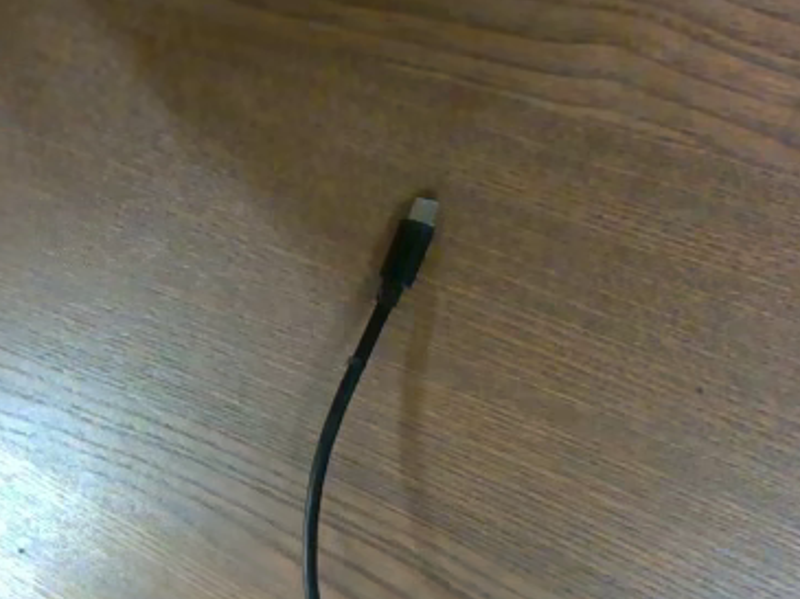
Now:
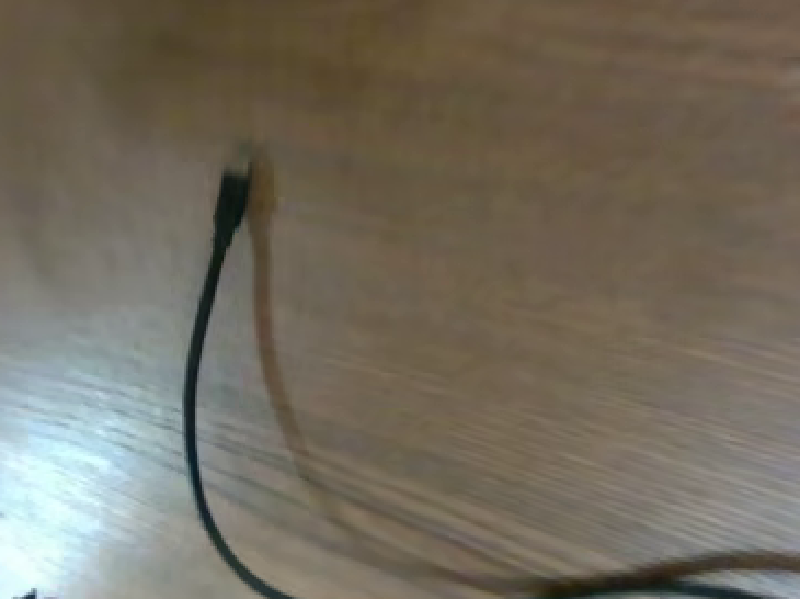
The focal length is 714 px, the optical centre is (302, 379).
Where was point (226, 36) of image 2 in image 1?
[431, 63]
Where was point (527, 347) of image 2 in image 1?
[744, 475]
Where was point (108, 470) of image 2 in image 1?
[174, 525]
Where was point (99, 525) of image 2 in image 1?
[149, 583]
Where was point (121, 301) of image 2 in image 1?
[232, 340]
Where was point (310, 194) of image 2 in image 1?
[502, 259]
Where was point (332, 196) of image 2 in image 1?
[530, 266]
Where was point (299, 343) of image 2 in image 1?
[453, 424]
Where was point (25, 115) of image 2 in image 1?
[150, 110]
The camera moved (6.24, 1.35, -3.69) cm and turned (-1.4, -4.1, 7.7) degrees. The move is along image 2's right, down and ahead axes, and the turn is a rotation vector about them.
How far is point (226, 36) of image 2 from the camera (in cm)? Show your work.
In image 1: (431, 63)
Lens distortion: small
Corrected for the turn = (431, 63) rotated by (1.4, 4.1, -7.7) degrees = (440, 19)
Shift in x = 440 - 226 = 214 px
Pixels from centre = 440 - 302 = 138 px
Depth = (focal length * move right - pixels from centre * move ahead) / shift = (714 * 6.24 - 138 * (-3.69)) / 214 = (4455.36 - (-509.22)) / 214 = 4964.58 / 214 = 23.2 cm
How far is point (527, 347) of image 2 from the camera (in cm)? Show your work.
In image 1: (744, 475)
Lens distortion: small
Corrected for the turn = (744, 475) rotated by (1.4, 4.1, -7.7) degrees = (825, 395)
Shift in x = 825 - 527 = 298 px
Pixels from centre = 825 - 302 = 523 px
Depth = (focal length * move right - pixels from centre * move ahead) / shift = (714 * 6.24 - 523 * (-3.69)) / 298 = (4455.36 - (-1929.87)) / 298 = 6385.23 / 298 = 21.4 cm
